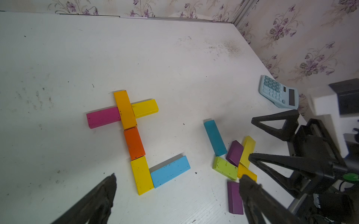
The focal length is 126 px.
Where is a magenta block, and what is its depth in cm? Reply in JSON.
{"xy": [103, 117], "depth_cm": 26.7}
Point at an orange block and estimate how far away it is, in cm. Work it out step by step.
Position in the image: (134, 143)
Edge pixels: (129, 128), (138, 157)
Size in pixels = sqrt((138 - 129)**2 + (157 - 128)**2) = 30 px
Physical size ~ 6.1 cm
Distance = focal length * physical size / size in pixels = 126 * 6.1 / 30 = 25.6 cm
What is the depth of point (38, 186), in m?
0.205
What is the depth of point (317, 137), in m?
0.210
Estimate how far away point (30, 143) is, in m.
0.223
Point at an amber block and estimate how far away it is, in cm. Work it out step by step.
Position in the image: (125, 110)
Edge pixels: (120, 91), (131, 128)
Size in pixels = sqrt((131 - 120)**2 + (128 - 91)**2) = 39 px
Physical size ~ 9.1 cm
Distance = focal length * physical size / size in pixels = 126 * 9.1 / 39 = 29.4 cm
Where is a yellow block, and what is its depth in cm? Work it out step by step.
Position in the image: (145, 108)
Edge pixels: (133, 111), (157, 104)
Size in pixels = sqrt((157 - 133)**2 + (111 - 104)**2) = 25 px
Physical size ~ 5.9 cm
Distance = focal length * physical size / size in pixels = 126 * 5.9 / 25 = 29.7 cm
